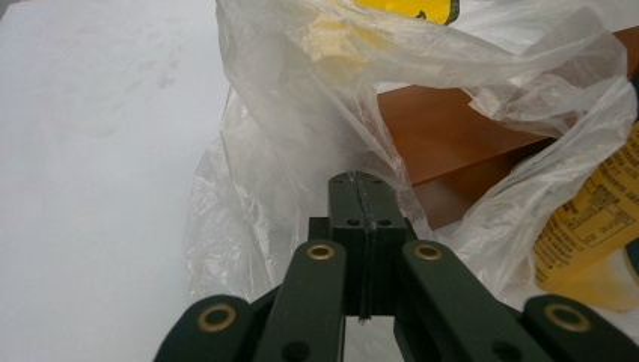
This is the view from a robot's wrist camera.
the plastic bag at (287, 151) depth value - 12.4 cm
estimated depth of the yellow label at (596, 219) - 10.8 cm
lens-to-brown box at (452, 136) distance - 12.6 cm
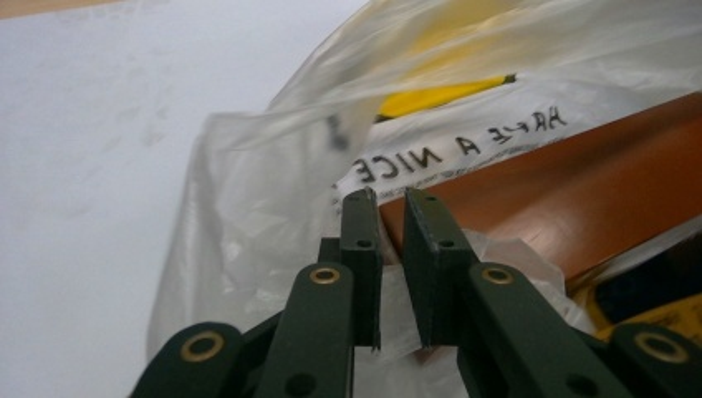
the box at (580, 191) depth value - 13.3 cm
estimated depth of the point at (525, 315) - 6.0 cm
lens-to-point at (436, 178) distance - 19.0 cm
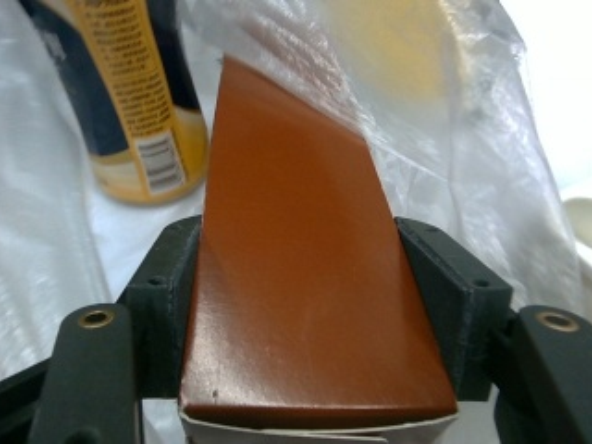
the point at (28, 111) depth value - 22.2 cm
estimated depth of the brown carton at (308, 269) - 8.5 cm
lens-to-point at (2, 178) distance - 19.1 cm
